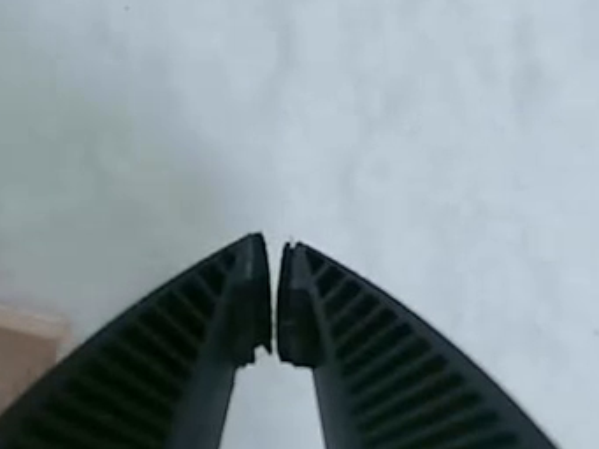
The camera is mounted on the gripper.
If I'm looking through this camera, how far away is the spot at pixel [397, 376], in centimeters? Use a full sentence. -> Seen from the camera, the spot at pixel [397, 376] lies at a depth of 10.1 centimeters.
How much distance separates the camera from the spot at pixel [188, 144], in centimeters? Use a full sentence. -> The distance between the camera and the spot at pixel [188, 144] comes out to 13.8 centimeters.
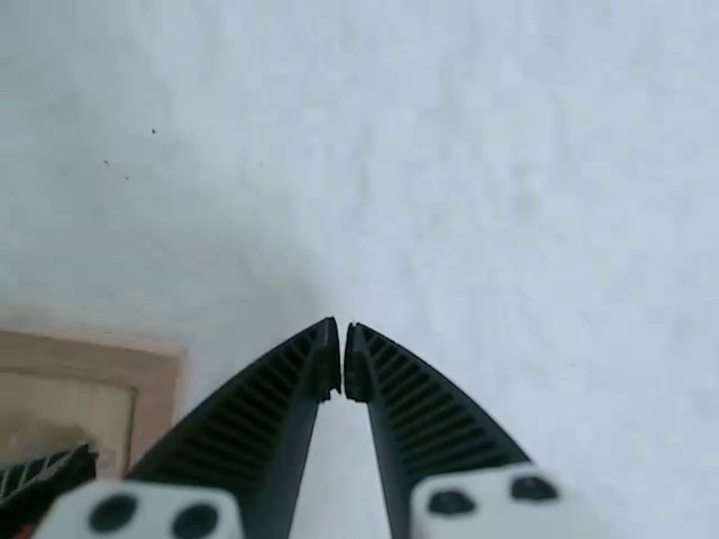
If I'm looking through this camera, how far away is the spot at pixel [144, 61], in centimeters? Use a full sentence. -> Seen from the camera, the spot at pixel [144, 61] lies at a depth of 12.8 centimeters.
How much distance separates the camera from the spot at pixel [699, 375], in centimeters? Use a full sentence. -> The distance between the camera and the spot at pixel [699, 375] comes out to 14.8 centimeters.
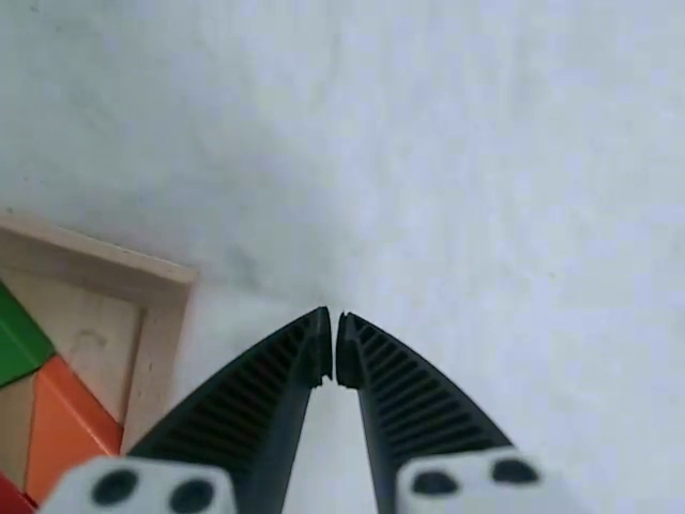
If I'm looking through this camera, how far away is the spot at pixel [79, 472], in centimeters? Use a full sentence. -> Seen from the camera, the spot at pixel [79, 472] lies at a depth of 7.3 centimeters.
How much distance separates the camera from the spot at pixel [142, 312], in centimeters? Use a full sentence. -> The distance between the camera and the spot at pixel [142, 312] comes out to 13.1 centimeters.
